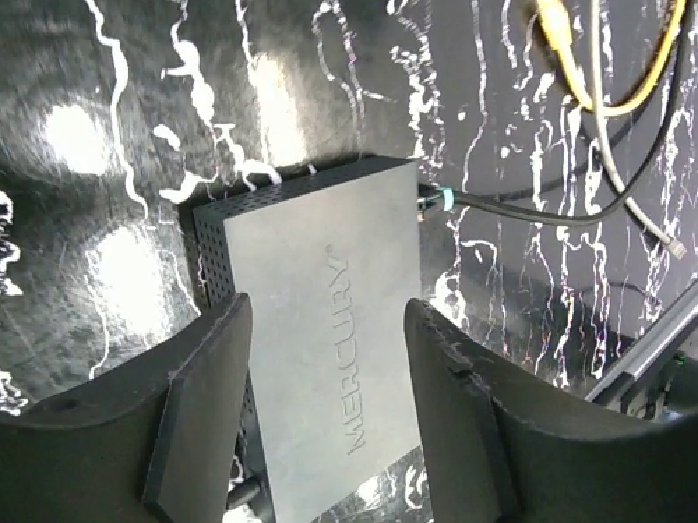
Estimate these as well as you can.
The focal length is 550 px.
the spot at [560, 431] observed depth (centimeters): 6
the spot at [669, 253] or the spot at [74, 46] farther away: spot at [669, 253]
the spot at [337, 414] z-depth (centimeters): 25
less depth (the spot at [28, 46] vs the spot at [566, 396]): spot at [566, 396]
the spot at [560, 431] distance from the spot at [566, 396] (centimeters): 2
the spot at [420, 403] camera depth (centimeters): 13
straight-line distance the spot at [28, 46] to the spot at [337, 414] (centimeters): 19
